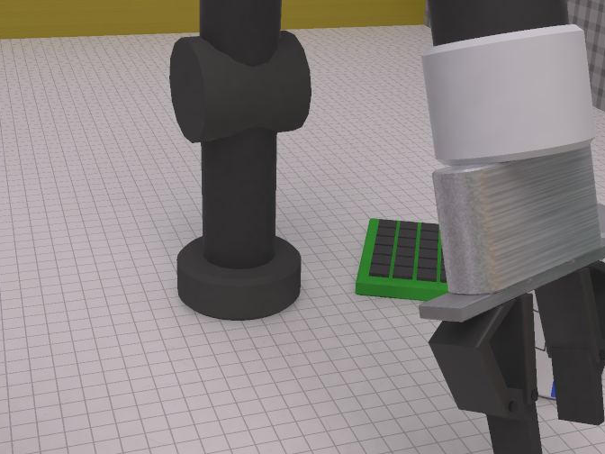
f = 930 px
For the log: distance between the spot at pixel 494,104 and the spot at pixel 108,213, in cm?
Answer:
About 58.2 cm
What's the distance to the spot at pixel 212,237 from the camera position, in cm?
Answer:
About 69.9 cm
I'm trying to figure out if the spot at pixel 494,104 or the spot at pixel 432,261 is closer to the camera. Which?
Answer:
The spot at pixel 494,104
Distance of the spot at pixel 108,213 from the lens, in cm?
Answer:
About 88.2 cm
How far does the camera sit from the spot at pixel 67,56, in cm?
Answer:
About 143.3 cm
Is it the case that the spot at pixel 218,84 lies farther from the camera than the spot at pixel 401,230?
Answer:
No
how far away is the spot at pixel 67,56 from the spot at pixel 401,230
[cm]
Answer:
About 80.2 cm
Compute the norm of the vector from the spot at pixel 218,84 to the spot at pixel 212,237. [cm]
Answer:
About 12.6 cm
